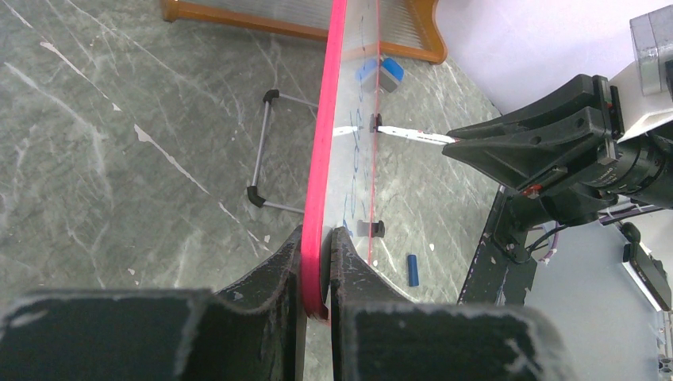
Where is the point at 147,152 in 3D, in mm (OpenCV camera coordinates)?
(-185, -40, 335)

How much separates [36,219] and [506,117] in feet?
1.331

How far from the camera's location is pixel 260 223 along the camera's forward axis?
1.208 feet

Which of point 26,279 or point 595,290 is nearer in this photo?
point 26,279

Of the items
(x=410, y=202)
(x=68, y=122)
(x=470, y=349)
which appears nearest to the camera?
(x=470, y=349)

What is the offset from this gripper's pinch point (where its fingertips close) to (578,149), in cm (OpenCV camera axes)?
(19.3, -5.1, 11.2)

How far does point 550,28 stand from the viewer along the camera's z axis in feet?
2.134

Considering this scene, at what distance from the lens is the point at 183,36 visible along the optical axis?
406mm

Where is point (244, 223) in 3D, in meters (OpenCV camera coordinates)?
(-0.095, 0.032, 0.359)

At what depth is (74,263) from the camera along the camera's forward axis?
274 millimetres

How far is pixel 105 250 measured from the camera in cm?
28.8

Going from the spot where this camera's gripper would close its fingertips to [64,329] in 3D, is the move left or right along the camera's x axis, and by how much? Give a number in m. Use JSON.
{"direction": "left", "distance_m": 0.020}

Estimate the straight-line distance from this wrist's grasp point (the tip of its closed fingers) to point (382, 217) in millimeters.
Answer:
318

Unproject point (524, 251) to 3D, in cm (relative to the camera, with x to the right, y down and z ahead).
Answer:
(32.1, 9.9, 57.9)

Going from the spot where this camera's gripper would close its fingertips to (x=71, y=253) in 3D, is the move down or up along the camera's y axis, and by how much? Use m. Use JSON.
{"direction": "down", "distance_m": 0.032}

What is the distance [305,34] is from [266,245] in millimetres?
312

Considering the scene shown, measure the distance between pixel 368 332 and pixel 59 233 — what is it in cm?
33.2

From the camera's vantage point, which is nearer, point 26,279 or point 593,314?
point 26,279

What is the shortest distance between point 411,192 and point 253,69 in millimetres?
278

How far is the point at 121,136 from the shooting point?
12.92 inches

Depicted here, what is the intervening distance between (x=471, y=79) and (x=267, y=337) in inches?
30.93

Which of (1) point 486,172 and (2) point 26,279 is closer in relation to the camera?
(2) point 26,279

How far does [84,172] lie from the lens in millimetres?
301

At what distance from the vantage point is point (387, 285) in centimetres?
8.8

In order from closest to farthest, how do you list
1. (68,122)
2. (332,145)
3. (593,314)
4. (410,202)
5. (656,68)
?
(332,145), (656,68), (68,122), (410,202), (593,314)

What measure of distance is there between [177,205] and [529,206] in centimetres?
53.2

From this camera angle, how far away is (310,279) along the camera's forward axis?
0.373ft
